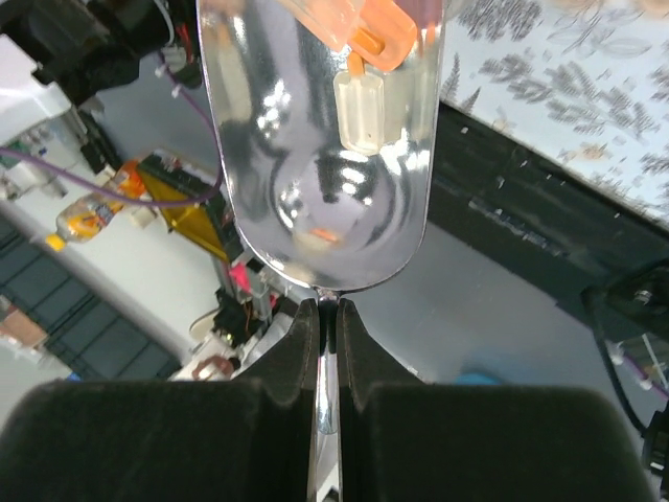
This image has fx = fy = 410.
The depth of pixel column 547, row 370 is 0.487m.
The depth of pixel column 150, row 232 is 2.331m.
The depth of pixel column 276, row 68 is 0.102m.
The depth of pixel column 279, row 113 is 0.108m.
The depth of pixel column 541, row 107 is 0.268m.
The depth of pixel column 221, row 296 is 1.059m.
